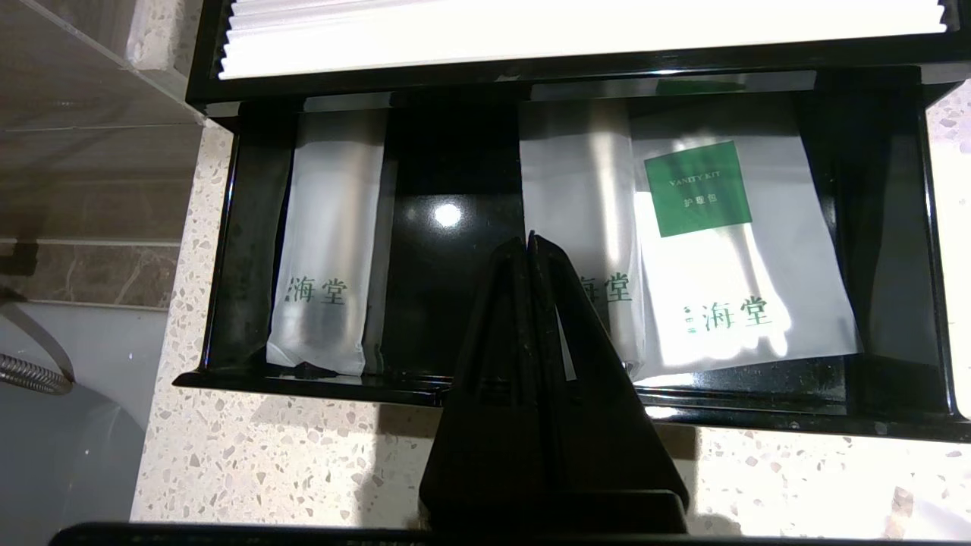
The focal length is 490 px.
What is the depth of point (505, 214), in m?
0.186
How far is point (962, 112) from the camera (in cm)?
17.7
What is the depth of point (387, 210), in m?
0.194
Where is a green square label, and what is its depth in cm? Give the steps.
Location: (692, 175)
Edge pixels: (688, 149), (706, 229)
Apparent size = sqrt((706 - 688)^2 + (229 - 149)^2) = 82 px
Real size ≈ 2.7 cm
Distance = focal length * real size / apparent size = 490 * 2.7 / 82 = 16.1 cm
